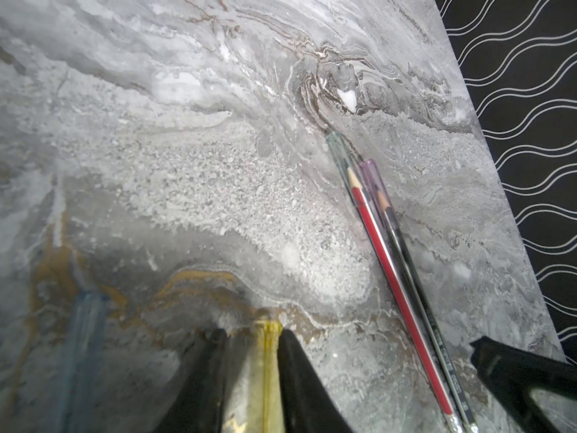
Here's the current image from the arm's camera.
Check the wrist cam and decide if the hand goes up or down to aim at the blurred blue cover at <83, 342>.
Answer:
Up
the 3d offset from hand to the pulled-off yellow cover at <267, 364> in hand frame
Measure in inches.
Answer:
0.2 inches right, 0.4 inches down and 0.0 inches back
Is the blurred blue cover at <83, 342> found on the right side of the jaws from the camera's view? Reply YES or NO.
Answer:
NO
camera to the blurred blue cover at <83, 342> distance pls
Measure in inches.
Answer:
~2.8 inches
